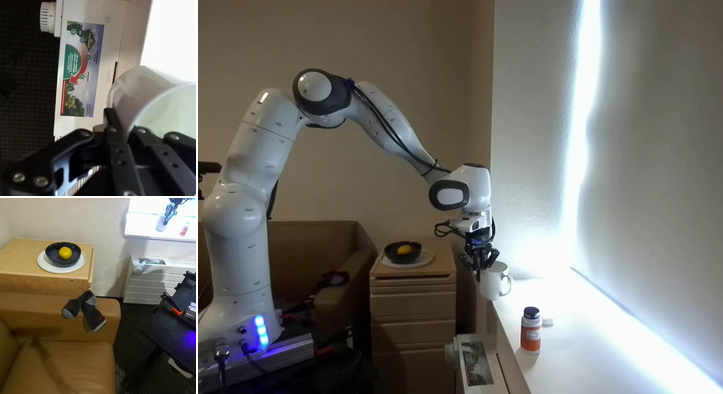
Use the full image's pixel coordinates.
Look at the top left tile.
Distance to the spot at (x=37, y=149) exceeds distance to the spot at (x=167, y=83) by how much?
approx. 990 mm
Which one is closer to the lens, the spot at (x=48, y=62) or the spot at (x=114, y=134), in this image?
the spot at (x=114, y=134)
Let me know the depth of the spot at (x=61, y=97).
approx. 433 mm
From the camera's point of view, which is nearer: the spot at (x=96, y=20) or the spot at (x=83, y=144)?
the spot at (x=83, y=144)
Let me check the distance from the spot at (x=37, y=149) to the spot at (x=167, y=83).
approx. 1111 mm
